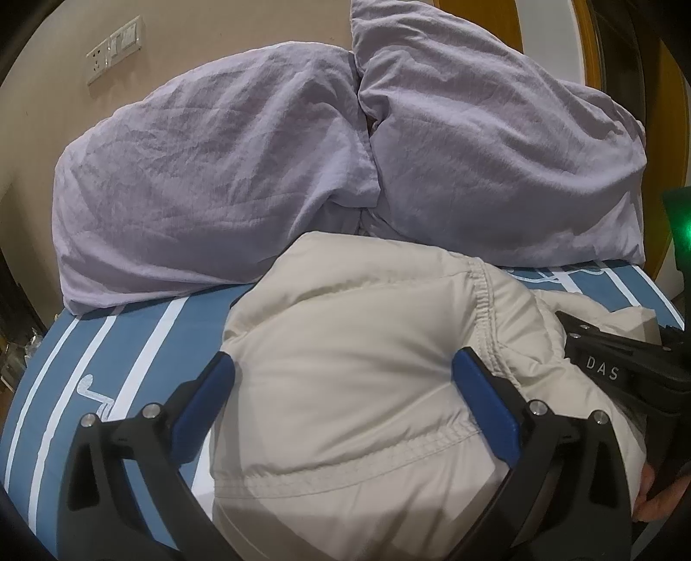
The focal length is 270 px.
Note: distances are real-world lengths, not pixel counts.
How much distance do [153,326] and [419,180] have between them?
14.29 inches

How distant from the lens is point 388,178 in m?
0.28

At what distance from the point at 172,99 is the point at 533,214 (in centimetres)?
45.6

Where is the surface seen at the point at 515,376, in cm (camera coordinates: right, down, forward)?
(8.1, 4.5, 10.0)

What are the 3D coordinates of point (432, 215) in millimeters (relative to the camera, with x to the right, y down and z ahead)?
(98, -75, 278)

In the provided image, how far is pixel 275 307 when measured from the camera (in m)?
0.12

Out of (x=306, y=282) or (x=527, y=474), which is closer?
(x=527, y=474)

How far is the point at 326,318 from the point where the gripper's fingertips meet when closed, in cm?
2.8

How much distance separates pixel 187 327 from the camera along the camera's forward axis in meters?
0.27

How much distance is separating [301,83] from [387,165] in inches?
5.49

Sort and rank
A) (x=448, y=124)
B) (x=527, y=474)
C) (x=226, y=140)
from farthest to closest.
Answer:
(x=226, y=140), (x=448, y=124), (x=527, y=474)

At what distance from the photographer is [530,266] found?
28.6 cm

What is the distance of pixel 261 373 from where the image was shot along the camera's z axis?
10.6 cm

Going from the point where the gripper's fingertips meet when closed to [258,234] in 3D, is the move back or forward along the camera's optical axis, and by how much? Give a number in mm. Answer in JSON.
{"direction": "forward", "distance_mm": 156}

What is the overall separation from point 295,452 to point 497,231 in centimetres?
29.6

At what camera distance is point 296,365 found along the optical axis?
0.336 ft

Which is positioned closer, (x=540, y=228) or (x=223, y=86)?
(x=223, y=86)

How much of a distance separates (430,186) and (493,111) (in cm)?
12.3

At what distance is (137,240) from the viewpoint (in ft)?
0.86

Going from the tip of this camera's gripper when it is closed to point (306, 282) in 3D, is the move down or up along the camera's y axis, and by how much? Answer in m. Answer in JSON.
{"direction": "up", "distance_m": 0.035}

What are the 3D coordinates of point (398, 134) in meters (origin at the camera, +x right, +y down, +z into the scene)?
(0.057, -0.156, 0.245)

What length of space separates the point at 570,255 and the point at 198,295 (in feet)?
1.67

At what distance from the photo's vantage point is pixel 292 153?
264 mm

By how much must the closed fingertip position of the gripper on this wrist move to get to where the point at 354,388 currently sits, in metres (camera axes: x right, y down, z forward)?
(0.004, 0.006, -0.034)

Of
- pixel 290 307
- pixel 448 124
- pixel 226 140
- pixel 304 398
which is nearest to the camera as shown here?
pixel 304 398

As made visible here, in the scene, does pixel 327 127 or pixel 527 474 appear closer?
pixel 527 474

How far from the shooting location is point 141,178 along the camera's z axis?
0.24 m
